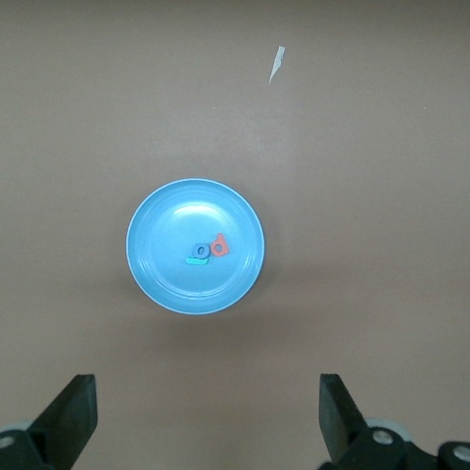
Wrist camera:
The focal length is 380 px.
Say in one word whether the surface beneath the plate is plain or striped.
Plain
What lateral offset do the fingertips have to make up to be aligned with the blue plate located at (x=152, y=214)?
left by 10.8 cm
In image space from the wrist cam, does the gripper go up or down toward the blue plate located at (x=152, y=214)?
up
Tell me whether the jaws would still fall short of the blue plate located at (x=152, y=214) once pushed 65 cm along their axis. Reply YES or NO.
NO
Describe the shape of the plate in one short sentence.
The plate is round.
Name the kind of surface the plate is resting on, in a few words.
A flat, brownish-grey surface
